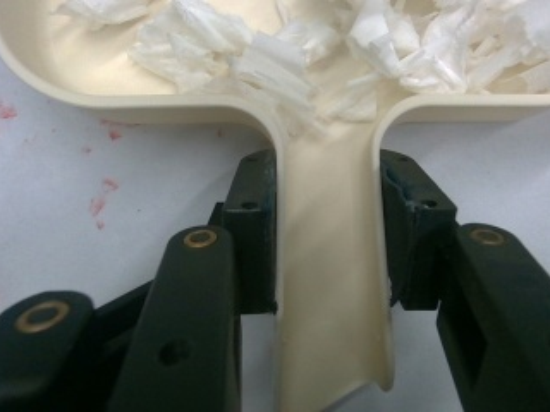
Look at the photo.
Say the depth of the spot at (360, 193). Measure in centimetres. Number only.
9.9
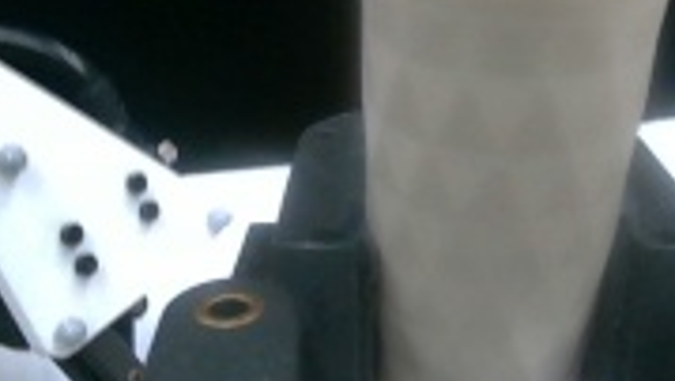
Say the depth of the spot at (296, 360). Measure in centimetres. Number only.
6.7
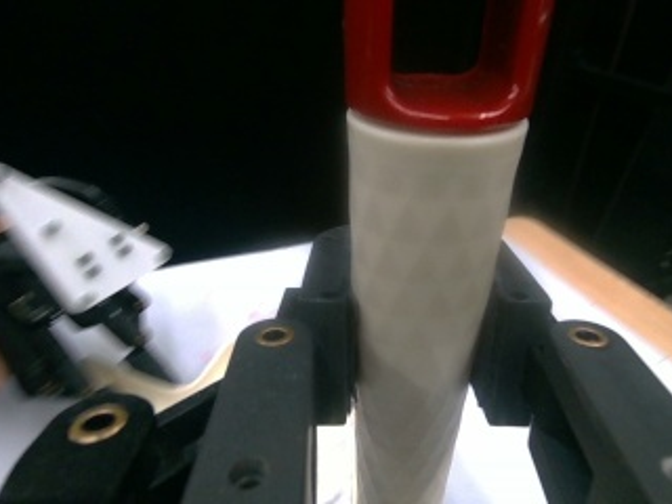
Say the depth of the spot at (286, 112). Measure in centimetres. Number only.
103.9
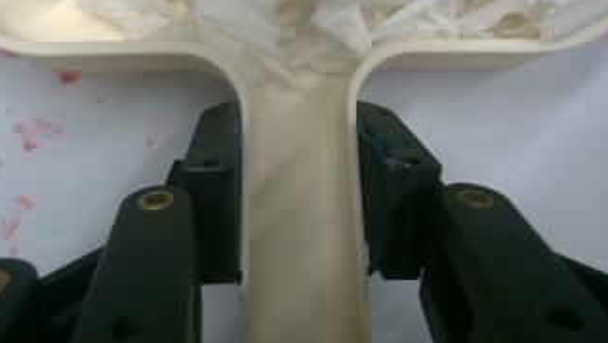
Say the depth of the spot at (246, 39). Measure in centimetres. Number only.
9.7
